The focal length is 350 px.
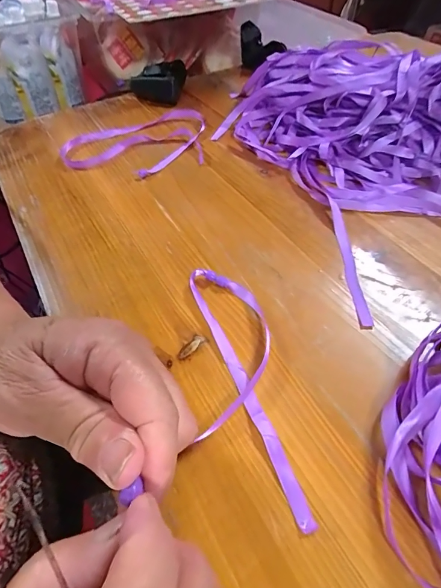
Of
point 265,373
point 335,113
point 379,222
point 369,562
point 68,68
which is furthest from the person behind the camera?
point 68,68

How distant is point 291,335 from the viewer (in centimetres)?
27.2

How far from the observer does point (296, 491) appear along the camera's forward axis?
20.6 centimetres

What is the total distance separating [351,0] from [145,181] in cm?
211.3

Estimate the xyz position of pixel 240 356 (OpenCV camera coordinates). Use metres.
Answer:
(0.015, 0.046, 0.262)

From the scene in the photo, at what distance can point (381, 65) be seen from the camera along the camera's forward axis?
0.408 m

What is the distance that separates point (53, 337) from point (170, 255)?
0.198m

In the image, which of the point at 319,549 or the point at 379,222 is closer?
the point at 319,549

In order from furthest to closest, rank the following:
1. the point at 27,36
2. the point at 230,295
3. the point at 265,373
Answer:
the point at 27,36
the point at 230,295
the point at 265,373

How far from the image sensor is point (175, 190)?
1.293 feet

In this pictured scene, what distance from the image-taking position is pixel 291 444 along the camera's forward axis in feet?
0.731

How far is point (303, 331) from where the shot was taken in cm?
27.3

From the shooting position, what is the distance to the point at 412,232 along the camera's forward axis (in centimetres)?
33.9

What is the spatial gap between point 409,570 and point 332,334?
0.470 feet

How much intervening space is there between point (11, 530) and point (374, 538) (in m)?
0.280

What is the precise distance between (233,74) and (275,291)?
487 mm

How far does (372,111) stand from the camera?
0.382 m

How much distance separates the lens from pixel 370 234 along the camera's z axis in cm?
34.3

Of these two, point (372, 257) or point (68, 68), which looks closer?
point (372, 257)

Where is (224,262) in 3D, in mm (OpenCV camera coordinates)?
(4, -29, 323)

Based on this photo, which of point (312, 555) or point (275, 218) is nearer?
point (312, 555)

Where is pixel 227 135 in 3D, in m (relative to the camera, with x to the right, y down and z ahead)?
(0.009, -0.211, 0.467)

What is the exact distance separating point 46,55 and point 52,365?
0.581m
